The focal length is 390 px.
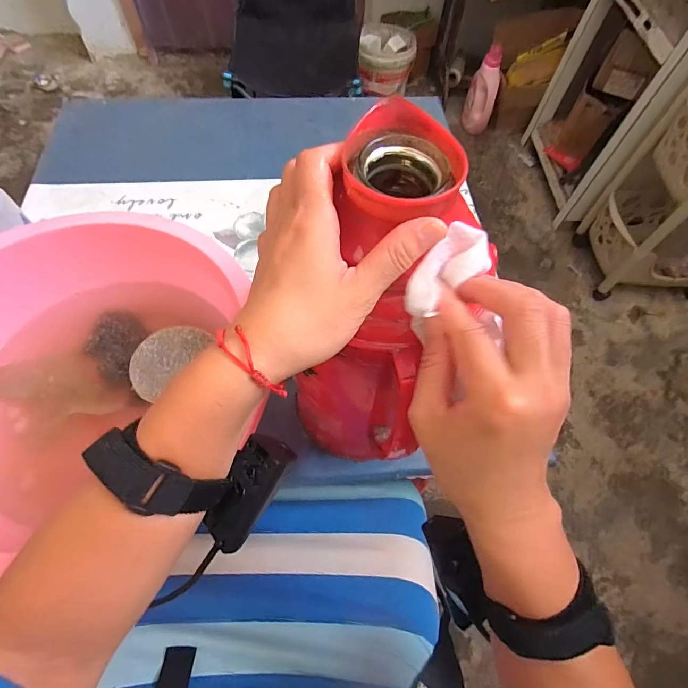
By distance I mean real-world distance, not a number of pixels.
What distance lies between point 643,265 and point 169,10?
81.34 inches

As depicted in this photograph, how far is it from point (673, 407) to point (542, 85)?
3.998 feet

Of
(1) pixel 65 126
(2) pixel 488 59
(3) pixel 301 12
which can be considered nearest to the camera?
(1) pixel 65 126

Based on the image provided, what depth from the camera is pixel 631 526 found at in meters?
1.018

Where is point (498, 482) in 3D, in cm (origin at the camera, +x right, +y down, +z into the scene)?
(7.9, 7.0, 20.0)

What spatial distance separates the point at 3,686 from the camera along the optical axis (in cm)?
17.5

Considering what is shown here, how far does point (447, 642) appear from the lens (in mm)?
434

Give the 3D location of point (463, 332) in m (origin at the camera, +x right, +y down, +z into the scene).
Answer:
(0.061, -0.006, 0.200)

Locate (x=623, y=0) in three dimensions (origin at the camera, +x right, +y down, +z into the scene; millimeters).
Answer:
(803, -987, 1130)

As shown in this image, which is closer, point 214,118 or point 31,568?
point 31,568

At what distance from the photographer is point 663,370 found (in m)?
1.235

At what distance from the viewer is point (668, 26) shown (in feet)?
3.326

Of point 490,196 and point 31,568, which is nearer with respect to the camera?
point 31,568

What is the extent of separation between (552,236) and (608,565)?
3.498ft

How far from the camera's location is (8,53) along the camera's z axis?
178.6 centimetres

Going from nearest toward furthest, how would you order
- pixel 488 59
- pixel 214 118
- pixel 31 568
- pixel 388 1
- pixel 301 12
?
pixel 31 568, pixel 214 118, pixel 301 12, pixel 488 59, pixel 388 1

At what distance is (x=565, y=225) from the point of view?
4.789 feet

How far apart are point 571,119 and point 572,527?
1357mm

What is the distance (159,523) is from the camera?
20.5 cm

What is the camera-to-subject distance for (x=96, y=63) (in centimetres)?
177.7

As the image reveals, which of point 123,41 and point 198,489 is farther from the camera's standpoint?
point 123,41

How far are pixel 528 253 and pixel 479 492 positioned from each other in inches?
54.96

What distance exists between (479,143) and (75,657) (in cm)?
190.6
